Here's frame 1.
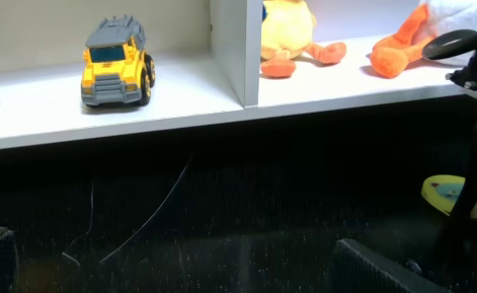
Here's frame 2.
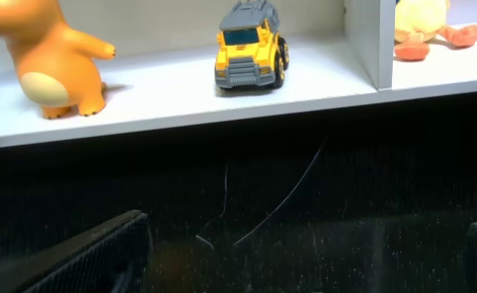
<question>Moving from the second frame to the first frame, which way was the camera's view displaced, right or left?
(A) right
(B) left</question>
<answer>A</answer>
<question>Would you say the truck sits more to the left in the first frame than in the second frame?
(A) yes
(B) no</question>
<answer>A</answer>
